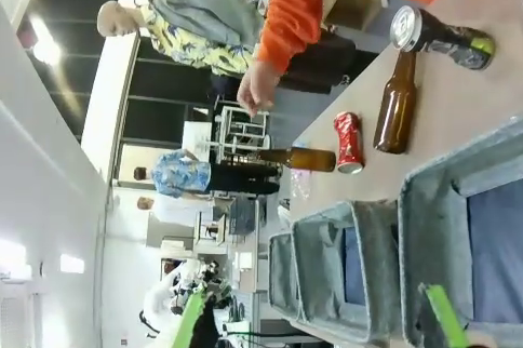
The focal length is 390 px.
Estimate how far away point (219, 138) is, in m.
5.181
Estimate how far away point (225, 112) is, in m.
5.311
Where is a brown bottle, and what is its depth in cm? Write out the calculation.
Position in the image: (391, 135)
Opposite edges: (383, 98), (415, 105)
Size in pixels = √((415 - 383)² + (105 - 98)²) = 33 px
Physical size ≈ 5.3 cm
Distance = focal length × physical size / size in pixels = 390 × 5.3 / 33 = 62.6 cm
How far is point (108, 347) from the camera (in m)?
4.845
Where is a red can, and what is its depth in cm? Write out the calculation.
Position in the image: (346, 123)
Opposite edges: (346, 111), (351, 173)
Size in pixels = √((351 - 346)² + (173 - 111)²) = 62 px
Physical size ≈ 12.8 cm
Distance = focal length × physical size / size in pixels = 390 × 12.8 / 62 = 80.5 cm
